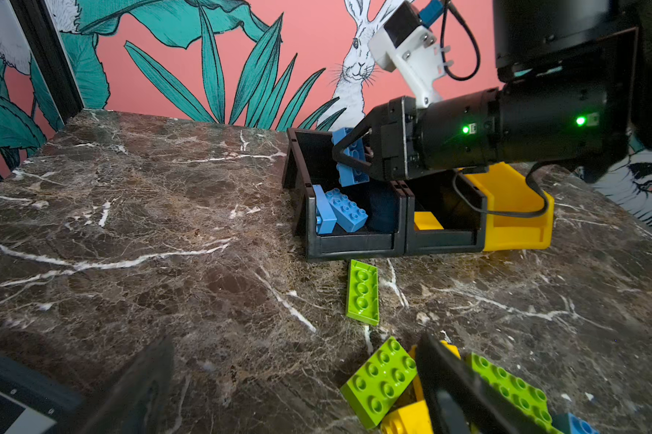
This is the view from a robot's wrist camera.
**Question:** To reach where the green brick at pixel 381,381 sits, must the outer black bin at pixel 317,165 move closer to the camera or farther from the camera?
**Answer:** Closer.

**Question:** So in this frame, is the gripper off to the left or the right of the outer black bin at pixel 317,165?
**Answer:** Left.

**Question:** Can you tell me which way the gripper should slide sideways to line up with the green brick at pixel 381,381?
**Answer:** Right.

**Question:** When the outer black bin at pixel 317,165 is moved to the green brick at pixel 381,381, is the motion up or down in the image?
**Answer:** Down.

